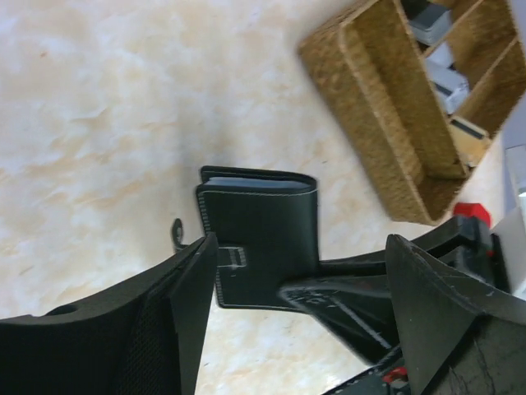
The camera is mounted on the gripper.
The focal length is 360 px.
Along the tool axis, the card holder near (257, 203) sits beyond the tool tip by 47 mm.
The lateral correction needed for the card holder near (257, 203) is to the left.
